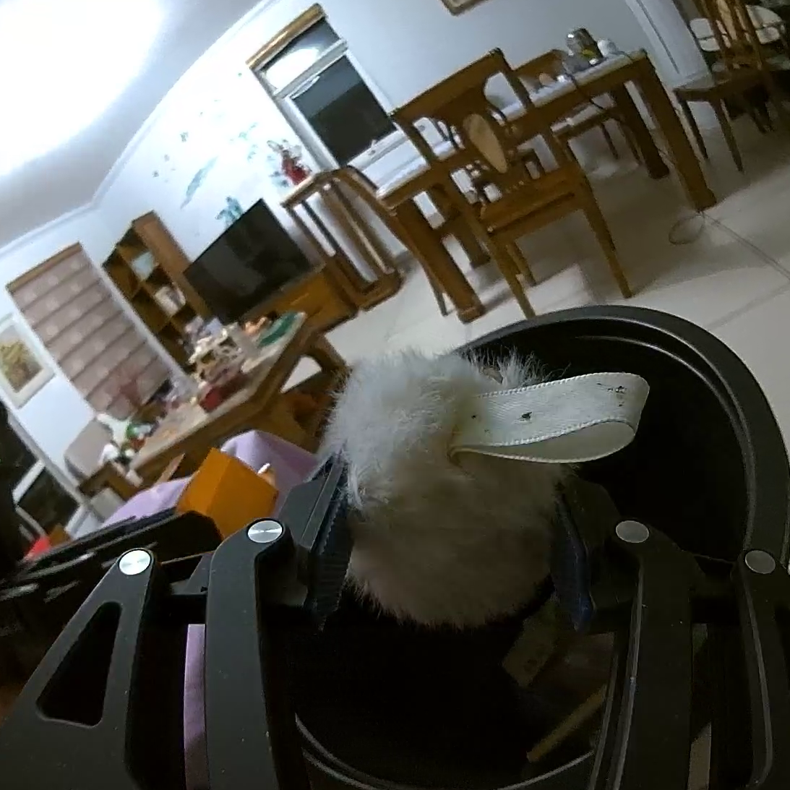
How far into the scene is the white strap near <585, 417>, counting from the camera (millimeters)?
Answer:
~89 mm
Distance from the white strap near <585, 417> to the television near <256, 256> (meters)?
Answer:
~3.866 m
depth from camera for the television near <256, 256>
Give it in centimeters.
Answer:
~353.7 cm
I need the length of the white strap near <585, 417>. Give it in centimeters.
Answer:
~4.3 cm
